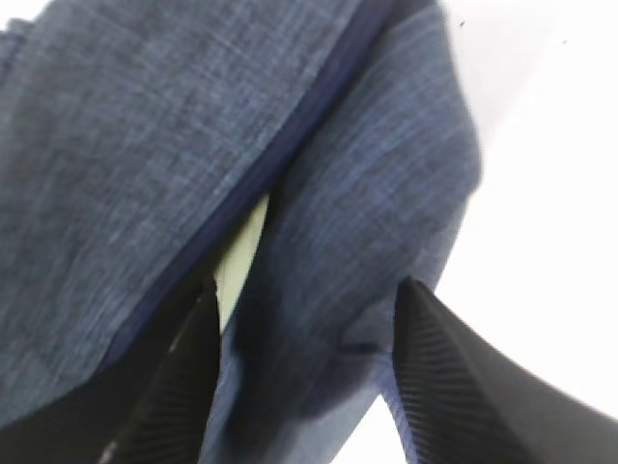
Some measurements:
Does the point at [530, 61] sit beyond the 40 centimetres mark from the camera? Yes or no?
No.

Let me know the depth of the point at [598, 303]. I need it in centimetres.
It's roughly 25.6 centimetres from the lens.

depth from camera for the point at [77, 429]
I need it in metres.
Its depth is about 0.063 metres.

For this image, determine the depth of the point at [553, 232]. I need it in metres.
Looks like 0.255 metres.

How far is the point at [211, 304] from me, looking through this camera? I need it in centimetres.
Looks like 10.7 centimetres.

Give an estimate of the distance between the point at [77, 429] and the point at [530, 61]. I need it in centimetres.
I'd say 25.5 centimetres.

